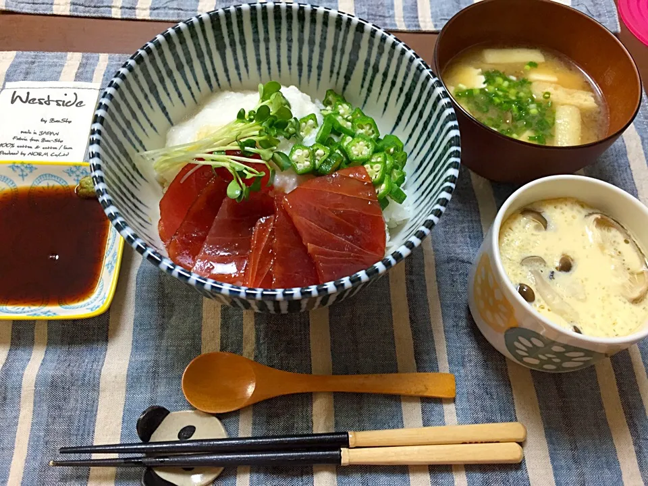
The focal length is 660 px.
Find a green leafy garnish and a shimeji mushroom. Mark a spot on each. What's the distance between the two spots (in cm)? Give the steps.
Green leafy garnish: pixel (237, 139), depth ≈ 31.7 cm
Shimeji mushroom: pixel (549, 289), depth ≈ 30.4 cm
Gap in the image plane ≈ 16.3 cm
Depth gap = 31.7 − 30.4 = 1.3 cm
Total distance = √(gap in the image plane² + depth gap²) = √(16.3² + 1.3²) = 16.4 cm
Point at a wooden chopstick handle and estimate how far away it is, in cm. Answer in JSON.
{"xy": [434, 454], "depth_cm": 30.0}
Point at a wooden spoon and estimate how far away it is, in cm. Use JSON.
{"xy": [269, 383], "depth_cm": 31.3}
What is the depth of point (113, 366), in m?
0.321
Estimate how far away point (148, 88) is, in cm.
32.5
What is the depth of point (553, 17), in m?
0.398
